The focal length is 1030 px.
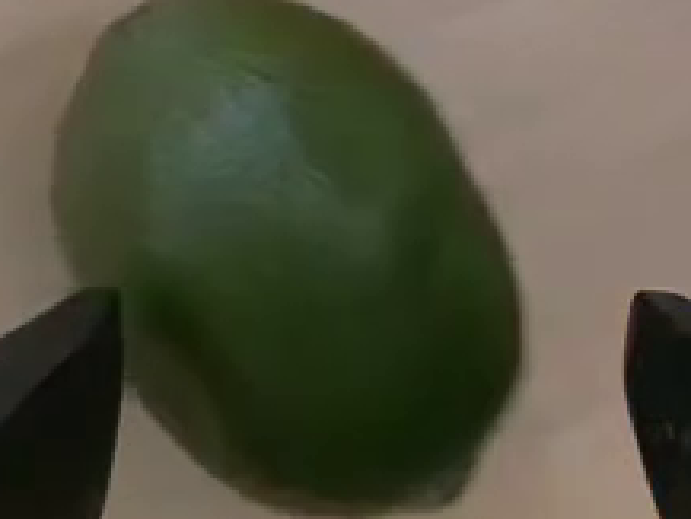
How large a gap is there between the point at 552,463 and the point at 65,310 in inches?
4.98

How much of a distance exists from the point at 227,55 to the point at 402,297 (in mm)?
34

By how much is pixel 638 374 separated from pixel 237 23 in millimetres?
61

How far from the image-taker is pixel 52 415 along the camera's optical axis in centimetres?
8.1

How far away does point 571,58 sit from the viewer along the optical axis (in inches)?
6.98

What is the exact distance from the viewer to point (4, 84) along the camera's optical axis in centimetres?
14.6

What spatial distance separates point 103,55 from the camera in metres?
0.127

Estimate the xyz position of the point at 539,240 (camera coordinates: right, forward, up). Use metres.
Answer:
(0.034, 0.186, 0.004)

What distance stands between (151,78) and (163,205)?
16 millimetres

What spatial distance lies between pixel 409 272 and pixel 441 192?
0.011 m

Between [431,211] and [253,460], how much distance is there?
0.035m

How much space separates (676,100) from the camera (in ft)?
0.615

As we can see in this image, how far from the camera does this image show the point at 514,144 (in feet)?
0.585

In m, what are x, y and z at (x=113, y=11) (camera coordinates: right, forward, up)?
(-0.035, 0.148, 0.037)

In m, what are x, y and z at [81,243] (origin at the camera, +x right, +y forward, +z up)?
(-0.034, 0.128, 0.002)

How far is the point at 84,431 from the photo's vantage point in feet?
0.299

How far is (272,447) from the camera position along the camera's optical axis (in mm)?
119

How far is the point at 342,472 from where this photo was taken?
121mm
